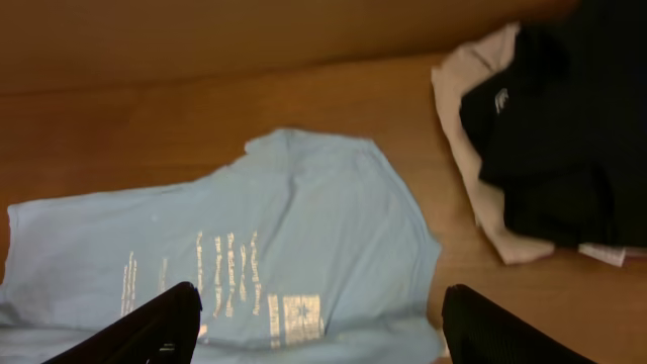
How far would my fingertips travel in a straight line to get to the small white tag at (610,254)? Roughly is fine. Say it as you would aloud. thirty-four centimetres
how far is the T-shirt at (301,247) off the gripper centerline, left or right? Roughly is fine. Say it as you would aloud. three centimetres to the left
Would the gripper still be short of the T-shirt at (301,247) after advancing 60 centimetres in the direction it points? no
